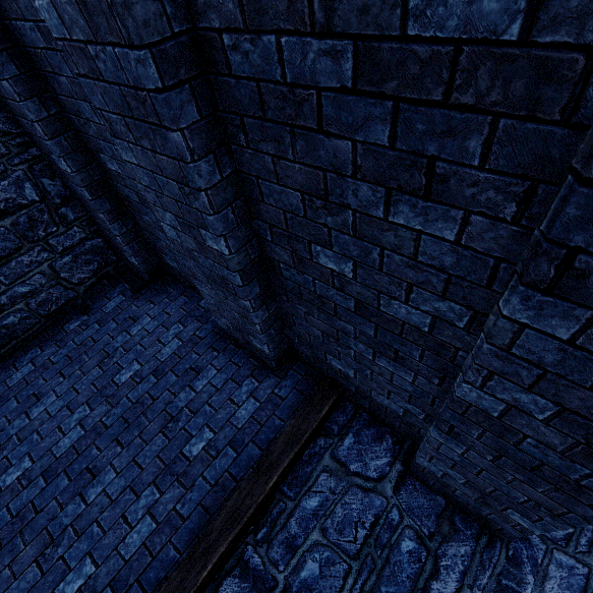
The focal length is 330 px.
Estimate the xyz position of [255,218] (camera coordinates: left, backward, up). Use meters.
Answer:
(0.31, -2.51, 0.59)

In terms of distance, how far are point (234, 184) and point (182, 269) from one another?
2.71 metres

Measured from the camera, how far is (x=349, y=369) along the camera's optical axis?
3279 mm

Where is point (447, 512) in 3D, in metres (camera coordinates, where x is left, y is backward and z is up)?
(-1.48, -3.09, -2.13)

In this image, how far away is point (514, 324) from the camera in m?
1.22

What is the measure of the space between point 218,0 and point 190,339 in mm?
3762

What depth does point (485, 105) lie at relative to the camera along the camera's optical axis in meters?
1.10

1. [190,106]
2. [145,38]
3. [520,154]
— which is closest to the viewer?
[520,154]

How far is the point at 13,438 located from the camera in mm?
3948

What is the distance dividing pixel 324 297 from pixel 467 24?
6.07 ft

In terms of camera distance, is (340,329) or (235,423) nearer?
(340,329)

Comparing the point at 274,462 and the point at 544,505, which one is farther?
the point at 274,462

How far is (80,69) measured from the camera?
82.3 inches

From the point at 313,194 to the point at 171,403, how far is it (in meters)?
3.22

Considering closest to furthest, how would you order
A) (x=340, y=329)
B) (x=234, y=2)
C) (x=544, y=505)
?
(x=234, y=2)
(x=544, y=505)
(x=340, y=329)

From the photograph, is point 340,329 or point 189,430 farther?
point 189,430

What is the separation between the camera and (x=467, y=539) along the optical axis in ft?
9.63

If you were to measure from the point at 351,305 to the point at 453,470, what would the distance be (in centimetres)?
156

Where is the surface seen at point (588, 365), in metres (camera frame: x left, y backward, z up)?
(-1.04, -1.13, -0.25)

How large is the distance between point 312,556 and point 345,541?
0.34 metres

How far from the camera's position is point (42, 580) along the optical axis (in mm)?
2973

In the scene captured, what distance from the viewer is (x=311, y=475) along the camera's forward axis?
3.48m

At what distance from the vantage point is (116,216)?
4.48 m
